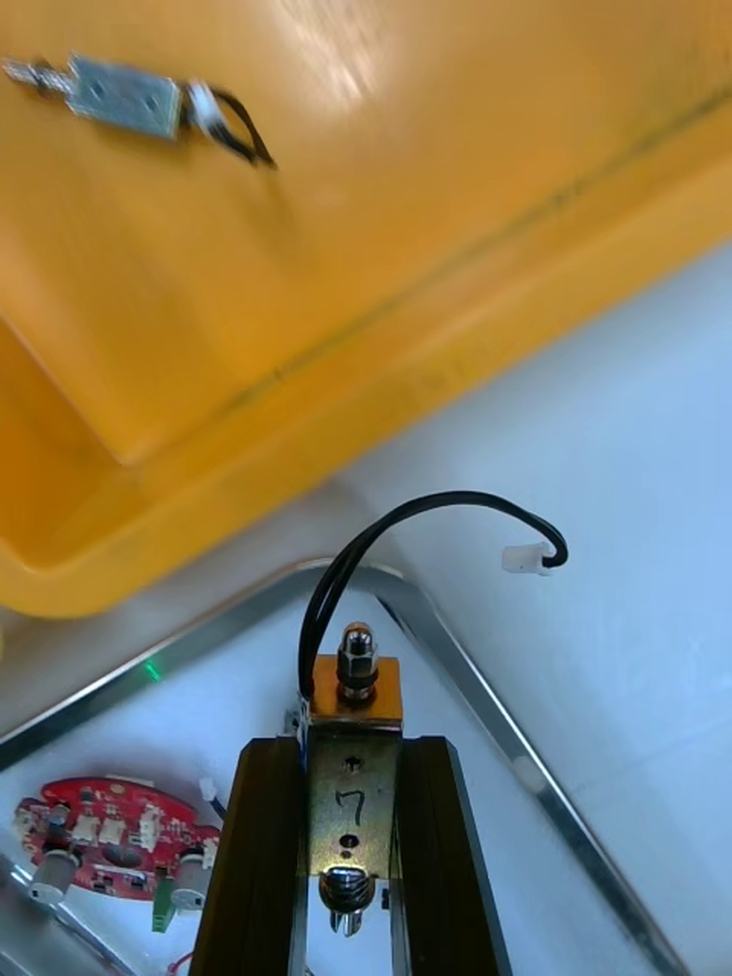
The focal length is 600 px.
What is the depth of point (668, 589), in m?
0.237
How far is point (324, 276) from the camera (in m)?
0.192
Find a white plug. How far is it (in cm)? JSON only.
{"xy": [511, 557], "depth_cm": 23.1}
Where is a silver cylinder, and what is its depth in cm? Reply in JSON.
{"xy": [54, 876], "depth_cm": 25.7}
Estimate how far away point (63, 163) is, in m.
0.181
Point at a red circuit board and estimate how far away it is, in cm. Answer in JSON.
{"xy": [121, 839], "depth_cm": 25.4}
